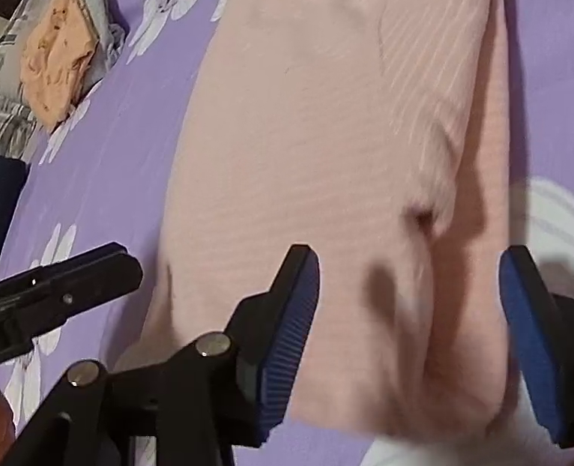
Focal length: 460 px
Pixel (125,126) has a depth from the camera of 485 mm.
The camera sees pixel (152,349) at a depth of 234 mm.
Of pixel (454,183) and pixel (185,215), the camera is closer to pixel (454,183).
